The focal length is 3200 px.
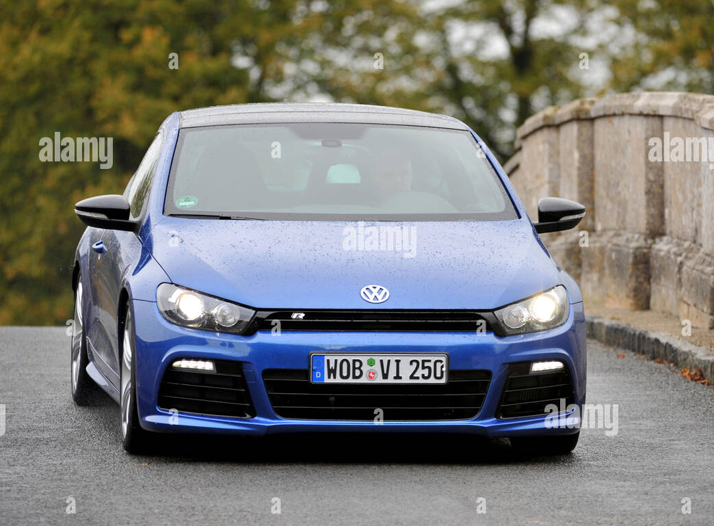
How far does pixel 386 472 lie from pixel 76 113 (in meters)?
64.5

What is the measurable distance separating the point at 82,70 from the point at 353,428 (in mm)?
64128

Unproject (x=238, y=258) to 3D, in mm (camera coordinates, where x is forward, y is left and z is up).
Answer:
(13910, 516, 21)

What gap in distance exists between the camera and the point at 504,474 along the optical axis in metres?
13.7

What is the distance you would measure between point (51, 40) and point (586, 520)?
214ft

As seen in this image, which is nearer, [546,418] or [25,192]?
[546,418]

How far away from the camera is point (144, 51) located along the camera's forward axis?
74.7 metres

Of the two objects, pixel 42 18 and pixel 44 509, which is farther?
pixel 42 18

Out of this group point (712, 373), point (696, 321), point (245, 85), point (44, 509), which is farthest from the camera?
point (245, 85)

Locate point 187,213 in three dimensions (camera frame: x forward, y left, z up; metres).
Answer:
(15.05, 0.80, 0.23)

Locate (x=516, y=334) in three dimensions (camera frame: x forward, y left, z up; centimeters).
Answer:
(1374, -68, -31)

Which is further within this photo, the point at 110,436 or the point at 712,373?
the point at 712,373

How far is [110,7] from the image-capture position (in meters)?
77.9

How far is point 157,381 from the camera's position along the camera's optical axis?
44.7ft

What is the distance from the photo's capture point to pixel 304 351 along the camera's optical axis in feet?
43.7

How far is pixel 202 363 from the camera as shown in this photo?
1351 cm

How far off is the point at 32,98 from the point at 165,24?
372 centimetres

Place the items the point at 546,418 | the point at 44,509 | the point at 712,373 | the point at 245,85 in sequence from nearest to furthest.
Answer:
the point at 44,509 < the point at 546,418 < the point at 712,373 < the point at 245,85

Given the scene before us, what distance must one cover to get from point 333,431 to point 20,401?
5.20 meters

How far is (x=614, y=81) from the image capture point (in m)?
69.9

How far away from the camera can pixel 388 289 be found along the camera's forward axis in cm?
1361

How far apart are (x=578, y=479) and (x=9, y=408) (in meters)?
5.12

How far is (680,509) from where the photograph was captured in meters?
12.2
